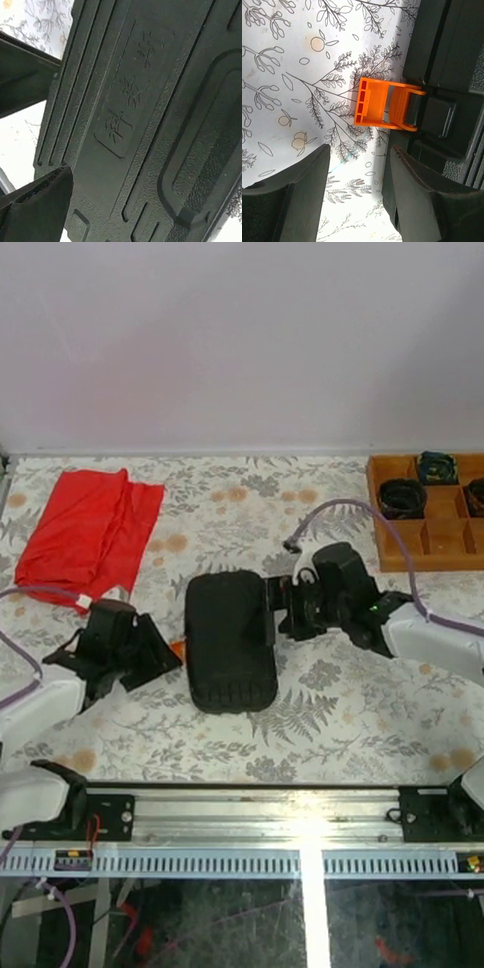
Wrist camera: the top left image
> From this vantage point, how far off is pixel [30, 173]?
37.9 centimeters
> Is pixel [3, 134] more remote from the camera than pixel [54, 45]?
yes
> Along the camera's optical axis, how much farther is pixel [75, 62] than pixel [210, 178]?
6.9 centimeters
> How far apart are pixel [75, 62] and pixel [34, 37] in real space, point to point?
15.3 centimeters
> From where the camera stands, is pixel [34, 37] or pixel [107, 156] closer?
pixel [107, 156]
